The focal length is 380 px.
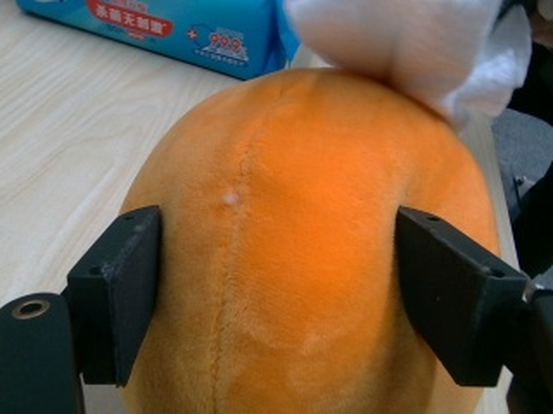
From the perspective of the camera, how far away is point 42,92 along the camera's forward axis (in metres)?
0.21

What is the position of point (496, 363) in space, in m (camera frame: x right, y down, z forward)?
(0.038, 0.027, 0.068)

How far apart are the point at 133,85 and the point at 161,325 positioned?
20.0 cm

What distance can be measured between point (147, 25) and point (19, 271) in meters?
0.18

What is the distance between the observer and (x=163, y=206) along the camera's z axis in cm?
9.1

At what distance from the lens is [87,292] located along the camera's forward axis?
60 millimetres

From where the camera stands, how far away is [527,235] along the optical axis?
44.3 cm

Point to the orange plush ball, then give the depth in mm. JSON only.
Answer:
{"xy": [282, 233], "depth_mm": 77}

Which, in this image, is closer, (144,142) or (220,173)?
(220,173)

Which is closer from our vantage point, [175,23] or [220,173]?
[220,173]

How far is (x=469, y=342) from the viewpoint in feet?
0.23

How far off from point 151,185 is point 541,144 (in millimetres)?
1844

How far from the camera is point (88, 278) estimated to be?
0.196 ft

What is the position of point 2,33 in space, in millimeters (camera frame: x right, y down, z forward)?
(-188, -120, 238)

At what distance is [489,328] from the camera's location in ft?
0.22

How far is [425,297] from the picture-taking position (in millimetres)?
79

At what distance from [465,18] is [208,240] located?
82mm

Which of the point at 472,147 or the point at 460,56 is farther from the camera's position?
the point at 472,147
